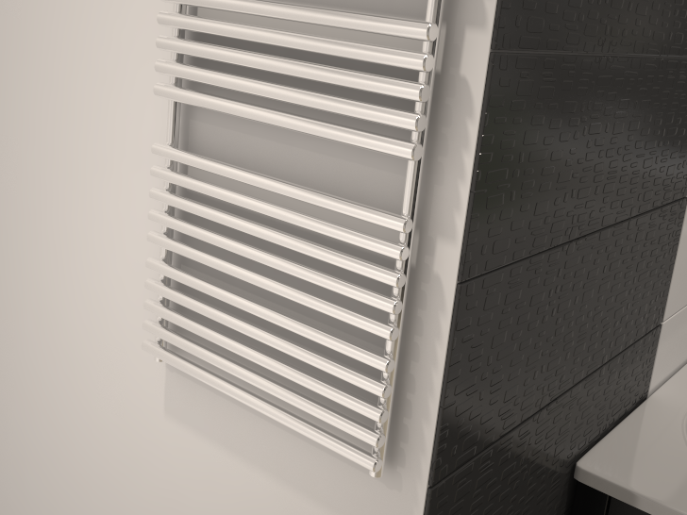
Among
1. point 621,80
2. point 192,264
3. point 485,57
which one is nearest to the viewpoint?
point 485,57

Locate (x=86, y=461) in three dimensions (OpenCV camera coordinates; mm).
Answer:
(-478, 379, 1616)

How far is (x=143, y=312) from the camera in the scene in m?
1.42

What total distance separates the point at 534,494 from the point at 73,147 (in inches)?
38.9

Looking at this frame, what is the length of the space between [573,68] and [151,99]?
0.65 m

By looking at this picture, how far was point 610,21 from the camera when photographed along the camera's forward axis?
115cm

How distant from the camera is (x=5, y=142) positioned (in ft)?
5.30

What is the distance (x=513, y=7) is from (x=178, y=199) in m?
0.57

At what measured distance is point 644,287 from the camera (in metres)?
1.60

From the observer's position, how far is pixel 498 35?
92 cm

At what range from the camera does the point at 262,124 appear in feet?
3.85

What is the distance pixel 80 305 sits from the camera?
154 cm

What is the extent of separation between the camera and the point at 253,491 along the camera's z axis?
132 centimetres

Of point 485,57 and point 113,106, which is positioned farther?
point 113,106

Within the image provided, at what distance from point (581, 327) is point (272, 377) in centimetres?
52

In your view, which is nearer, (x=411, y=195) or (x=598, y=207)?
(x=411, y=195)

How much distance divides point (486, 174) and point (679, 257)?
3.07 ft

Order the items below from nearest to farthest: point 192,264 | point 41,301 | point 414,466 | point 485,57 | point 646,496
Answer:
1. point 485,57
2. point 414,466
3. point 192,264
4. point 646,496
5. point 41,301

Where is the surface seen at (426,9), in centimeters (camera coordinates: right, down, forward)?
(10, -29, 97)

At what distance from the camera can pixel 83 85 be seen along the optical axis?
143 centimetres

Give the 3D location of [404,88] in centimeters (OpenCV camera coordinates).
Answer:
(7, -19, 95)

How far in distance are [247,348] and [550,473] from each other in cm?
60

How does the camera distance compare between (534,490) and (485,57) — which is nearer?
(485,57)
